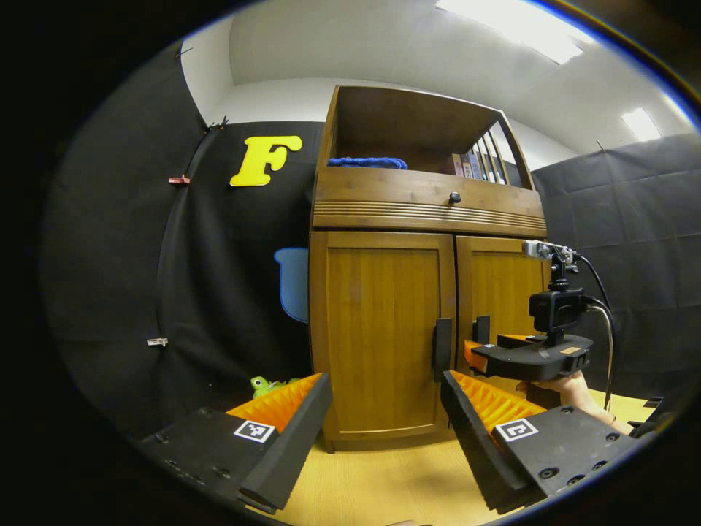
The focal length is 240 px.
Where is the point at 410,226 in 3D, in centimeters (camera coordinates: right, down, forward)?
(11.9, -8.3, 45.0)

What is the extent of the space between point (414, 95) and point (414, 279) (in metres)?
0.740

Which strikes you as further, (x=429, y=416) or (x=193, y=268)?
(x=193, y=268)

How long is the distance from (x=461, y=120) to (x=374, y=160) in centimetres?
53.9

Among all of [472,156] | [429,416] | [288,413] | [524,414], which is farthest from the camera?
[472,156]

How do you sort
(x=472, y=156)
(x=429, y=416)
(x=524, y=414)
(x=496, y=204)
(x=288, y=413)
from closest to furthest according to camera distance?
(x=524, y=414) → (x=288, y=413) → (x=429, y=416) → (x=496, y=204) → (x=472, y=156)

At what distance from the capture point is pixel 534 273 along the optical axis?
43.8 cm

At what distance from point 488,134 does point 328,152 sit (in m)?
0.827

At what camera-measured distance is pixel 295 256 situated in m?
0.878

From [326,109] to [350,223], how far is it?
1.142 m

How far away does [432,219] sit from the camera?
0.454 metres

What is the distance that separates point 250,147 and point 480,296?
1176mm

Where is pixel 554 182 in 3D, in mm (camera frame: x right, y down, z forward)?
(1340, -641, 1030)

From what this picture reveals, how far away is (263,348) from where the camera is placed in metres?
0.830

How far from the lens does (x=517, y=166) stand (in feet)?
1.809

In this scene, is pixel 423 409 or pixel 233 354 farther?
pixel 233 354

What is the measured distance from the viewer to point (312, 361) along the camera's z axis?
0.417 m

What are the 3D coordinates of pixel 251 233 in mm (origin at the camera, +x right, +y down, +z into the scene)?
(-402, -134, 878)

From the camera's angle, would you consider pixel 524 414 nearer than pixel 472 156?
Yes

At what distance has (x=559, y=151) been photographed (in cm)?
170.5

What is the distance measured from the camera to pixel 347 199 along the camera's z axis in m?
0.463

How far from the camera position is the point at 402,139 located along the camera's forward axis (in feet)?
2.832

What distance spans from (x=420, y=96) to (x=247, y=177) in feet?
2.621
